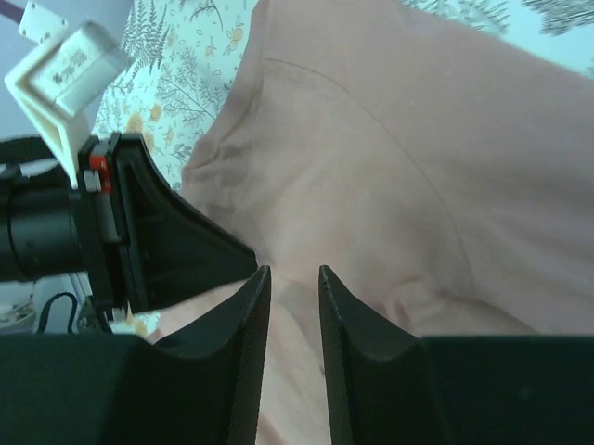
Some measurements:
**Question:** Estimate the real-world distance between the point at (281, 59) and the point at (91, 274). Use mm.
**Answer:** Best guess: 208 millimeters.

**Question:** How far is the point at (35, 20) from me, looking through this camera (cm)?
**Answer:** Looks like 16.2 centimeters.

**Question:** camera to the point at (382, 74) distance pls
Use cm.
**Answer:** It's 23.0 centimeters away.

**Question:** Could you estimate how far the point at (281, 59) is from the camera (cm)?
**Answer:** Looks like 28.7 centimeters.

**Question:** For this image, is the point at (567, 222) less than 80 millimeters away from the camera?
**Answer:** No

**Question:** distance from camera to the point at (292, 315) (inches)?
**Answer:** Maybe 10.8 inches.

